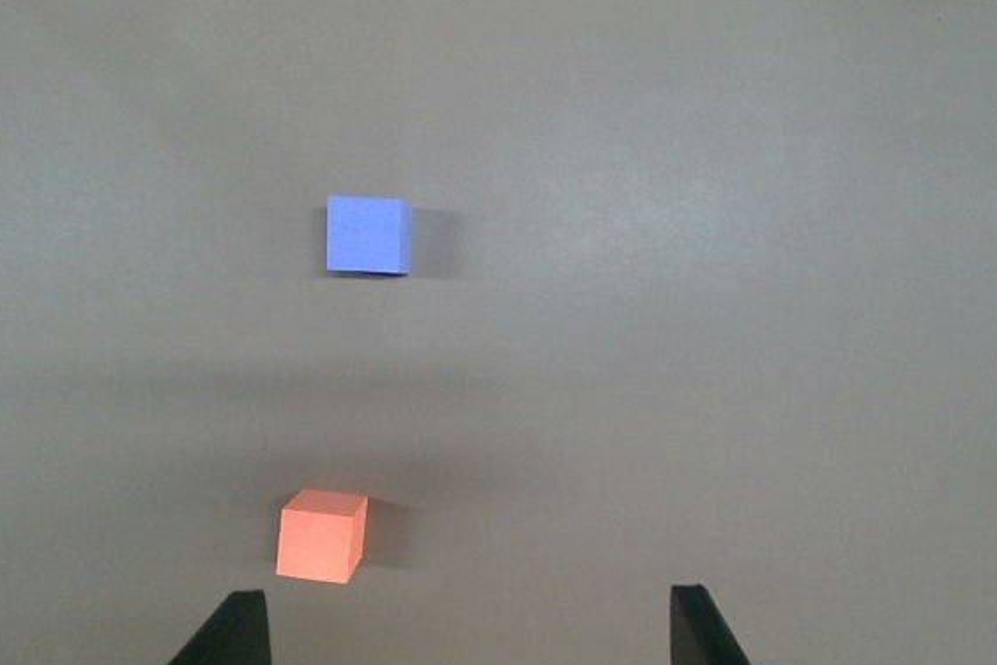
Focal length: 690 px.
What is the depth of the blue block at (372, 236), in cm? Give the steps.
Physical size ≈ 6.7 cm
Opposite edges: (327, 236), (410, 236)
Size in the image = 410 - 327 = 83 px
Depth = focal length × physical size / size in the image = 690 × 6.7 / 83 = 55.7 cm
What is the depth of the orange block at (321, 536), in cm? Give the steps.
Physical size ≈ 7.5 cm
Opposite edges: (317, 579), (326, 493)
Size in the image = √((326 - 317)² + (579 - 493)²) = 86 px
Depth = focal length × physical size / size in the image = 690 × 7.5 / 86 = 60.2 cm
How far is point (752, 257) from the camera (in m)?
0.61
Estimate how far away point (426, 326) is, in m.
0.62
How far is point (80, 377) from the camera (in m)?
0.63
